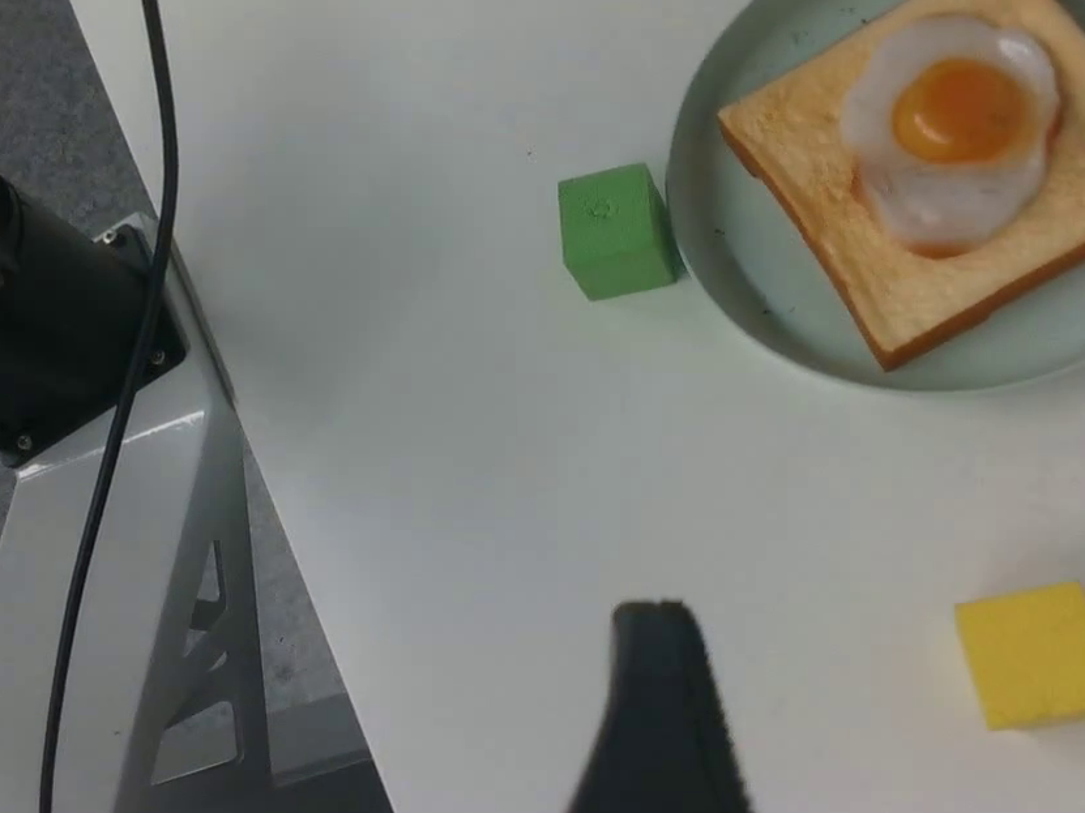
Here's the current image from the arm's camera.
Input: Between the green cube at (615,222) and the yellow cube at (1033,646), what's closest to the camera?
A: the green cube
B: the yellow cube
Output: B: the yellow cube
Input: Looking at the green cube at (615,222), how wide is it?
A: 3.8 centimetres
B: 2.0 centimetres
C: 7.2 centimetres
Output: A: 3.8 centimetres
